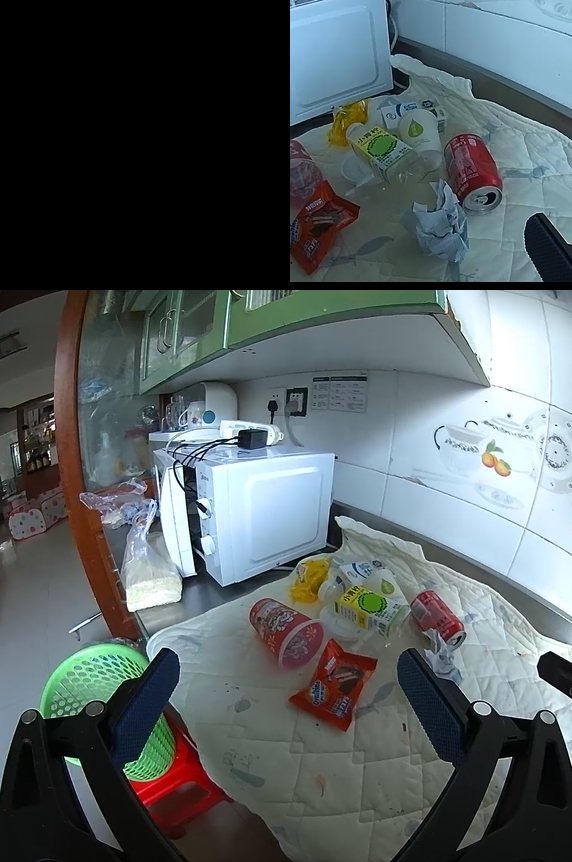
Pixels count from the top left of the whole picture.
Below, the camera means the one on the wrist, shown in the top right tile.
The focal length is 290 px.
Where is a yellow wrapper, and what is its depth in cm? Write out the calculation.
Pixel: (349, 119)
Edges: (341, 146), (355, 102)
Size in the image = √((355 - 341)² + (146 - 102)²) = 46 px
Physical size ≈ 8.5 cm
Distance from the camera = focal length × physical size / size in the image = 290 × 8.5 / 46 = 53.6 cm
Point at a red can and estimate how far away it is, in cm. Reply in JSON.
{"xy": [472, 173], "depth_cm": 36.0}
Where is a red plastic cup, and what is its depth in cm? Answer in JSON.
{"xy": [295, 175], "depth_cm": 38.2}
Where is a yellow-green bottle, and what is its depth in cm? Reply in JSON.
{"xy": [385, 151], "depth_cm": 40.1}
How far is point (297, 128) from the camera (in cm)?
58.8
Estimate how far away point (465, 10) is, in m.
0.491
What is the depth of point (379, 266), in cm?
32.5
